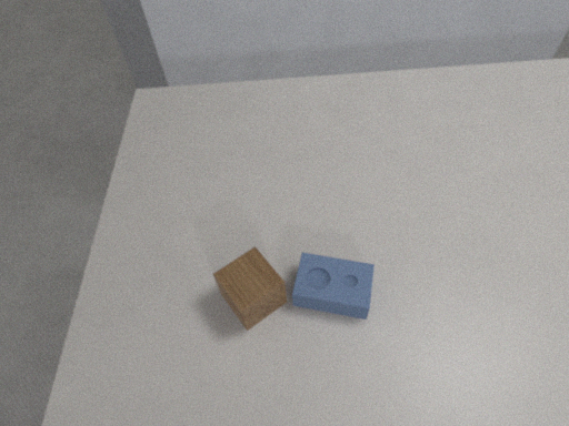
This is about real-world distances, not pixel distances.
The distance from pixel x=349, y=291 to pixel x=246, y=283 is 8.8 centimeters.
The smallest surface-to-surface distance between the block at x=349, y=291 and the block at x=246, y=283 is 0.6 centimeters.
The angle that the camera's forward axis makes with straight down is 36°.
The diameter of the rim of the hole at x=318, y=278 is 2.1 centimeters.
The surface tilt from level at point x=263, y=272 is 0°.
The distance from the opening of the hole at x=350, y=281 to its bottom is 0.4 centimeters.
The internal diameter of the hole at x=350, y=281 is 1.2 centimeters.
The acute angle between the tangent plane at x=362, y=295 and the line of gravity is 90°.
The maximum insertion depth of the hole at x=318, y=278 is 0.4 centimeters.
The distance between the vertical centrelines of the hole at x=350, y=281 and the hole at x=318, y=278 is 2.8 centimeters.
